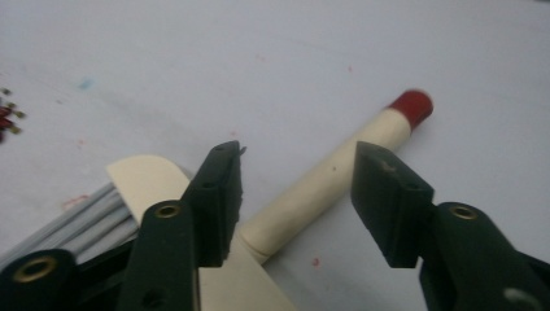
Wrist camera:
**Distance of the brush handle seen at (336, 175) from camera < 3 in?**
no

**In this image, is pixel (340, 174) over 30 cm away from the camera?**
no

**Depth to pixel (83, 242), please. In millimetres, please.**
147 mm

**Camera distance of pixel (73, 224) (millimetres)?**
154 mm

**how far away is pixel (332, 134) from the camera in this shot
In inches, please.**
7.3 in

